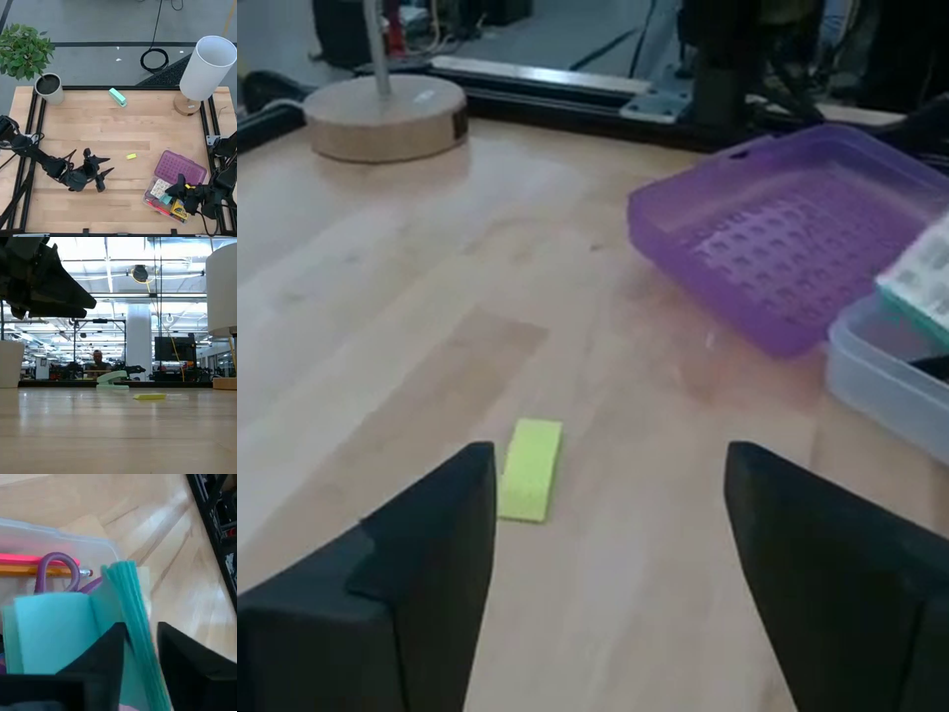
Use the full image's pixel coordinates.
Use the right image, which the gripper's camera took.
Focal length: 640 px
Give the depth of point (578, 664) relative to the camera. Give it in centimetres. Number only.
20.4
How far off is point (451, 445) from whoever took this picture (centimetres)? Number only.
27.6
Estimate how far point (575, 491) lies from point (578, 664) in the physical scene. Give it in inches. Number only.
2.8
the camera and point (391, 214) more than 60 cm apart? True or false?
false
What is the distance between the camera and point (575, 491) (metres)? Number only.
0.259
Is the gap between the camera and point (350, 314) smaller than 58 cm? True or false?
true
